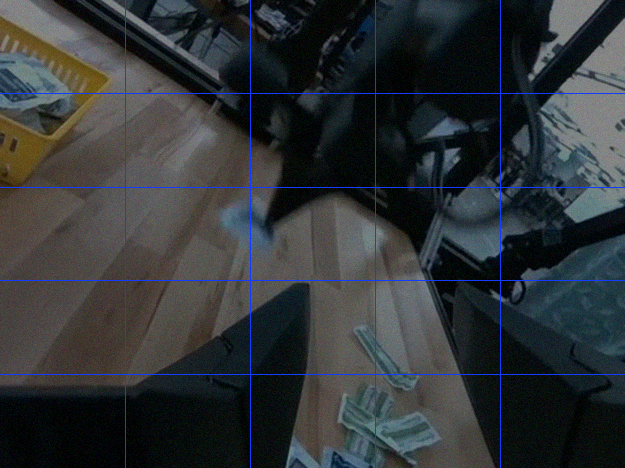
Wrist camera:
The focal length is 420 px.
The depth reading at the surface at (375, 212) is 79 cm.
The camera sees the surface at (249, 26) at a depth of 171 cm.
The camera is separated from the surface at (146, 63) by 67 cm.
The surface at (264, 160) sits 66 cm from the camera.
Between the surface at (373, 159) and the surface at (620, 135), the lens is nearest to the surface at (373, 159).
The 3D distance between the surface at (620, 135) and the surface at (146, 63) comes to 404 cm.
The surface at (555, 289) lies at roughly 221 cm from the camera.
